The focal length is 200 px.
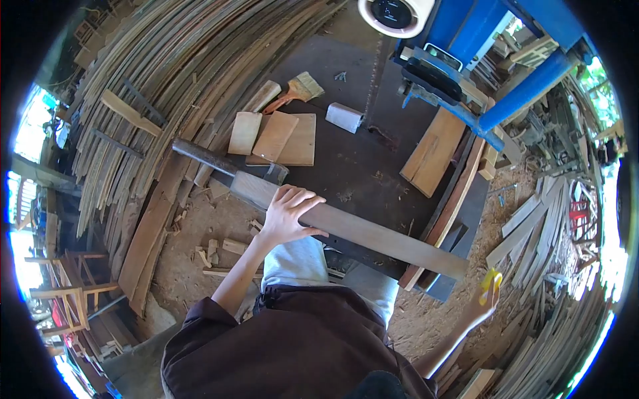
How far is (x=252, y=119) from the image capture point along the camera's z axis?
0.463 meters

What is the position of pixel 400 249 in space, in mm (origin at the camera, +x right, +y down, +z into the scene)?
(169, 102, 411)

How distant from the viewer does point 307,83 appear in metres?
0.523

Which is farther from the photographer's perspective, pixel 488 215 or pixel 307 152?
pixel 488 215

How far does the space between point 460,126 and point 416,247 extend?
434mm

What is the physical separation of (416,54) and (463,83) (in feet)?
1.601

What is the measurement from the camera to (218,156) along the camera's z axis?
18.05 inches

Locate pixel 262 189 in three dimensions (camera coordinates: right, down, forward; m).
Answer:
(-0.127, -0.029, 0.417)

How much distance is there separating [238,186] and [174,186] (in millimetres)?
1004

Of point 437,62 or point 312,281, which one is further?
point 312,281

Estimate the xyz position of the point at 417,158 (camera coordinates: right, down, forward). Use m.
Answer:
(0.257, -0.119, 0.503)

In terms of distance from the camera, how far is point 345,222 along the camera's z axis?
0.414m

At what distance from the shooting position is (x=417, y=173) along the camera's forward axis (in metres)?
0.492

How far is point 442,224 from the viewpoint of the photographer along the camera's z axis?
0.439m

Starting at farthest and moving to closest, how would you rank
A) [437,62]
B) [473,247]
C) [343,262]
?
[473,247] > [343,262] > [437,62]

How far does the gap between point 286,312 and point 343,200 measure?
0.956 feet

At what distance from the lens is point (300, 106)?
1.745 ft

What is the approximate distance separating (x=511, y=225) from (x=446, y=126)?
1.485 metres

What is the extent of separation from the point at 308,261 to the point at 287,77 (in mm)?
535

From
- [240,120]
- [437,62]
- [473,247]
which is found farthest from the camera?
[473,247]

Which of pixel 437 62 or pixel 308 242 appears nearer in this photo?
pixel 437 62

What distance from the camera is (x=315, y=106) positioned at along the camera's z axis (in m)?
0.531

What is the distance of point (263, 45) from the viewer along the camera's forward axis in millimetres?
1095
